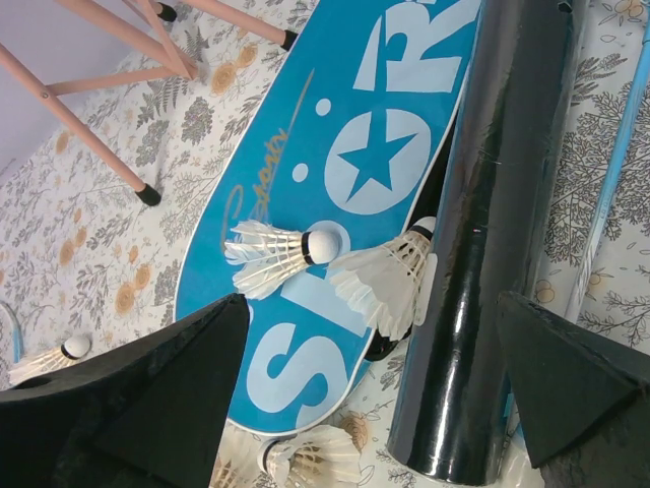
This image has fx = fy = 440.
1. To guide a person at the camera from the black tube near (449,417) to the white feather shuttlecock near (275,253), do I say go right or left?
left
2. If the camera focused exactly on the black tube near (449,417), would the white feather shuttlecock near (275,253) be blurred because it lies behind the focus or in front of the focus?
behind the focus
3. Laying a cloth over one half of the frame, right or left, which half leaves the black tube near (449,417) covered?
right
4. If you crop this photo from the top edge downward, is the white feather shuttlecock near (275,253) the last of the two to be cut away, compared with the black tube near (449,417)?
no
